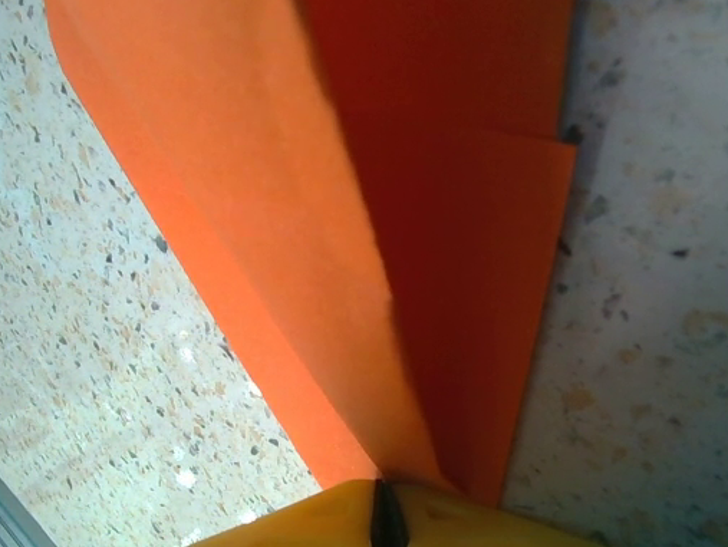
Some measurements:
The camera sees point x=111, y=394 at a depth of 6 inches.
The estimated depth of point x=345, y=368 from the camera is 3 inches.
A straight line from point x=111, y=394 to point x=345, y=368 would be 4 inches long.
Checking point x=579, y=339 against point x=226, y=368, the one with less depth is point x=579, y=339.
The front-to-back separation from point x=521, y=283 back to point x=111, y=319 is 3 inches.
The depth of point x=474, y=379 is 3 inches.
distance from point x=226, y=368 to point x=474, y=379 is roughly 2 inches
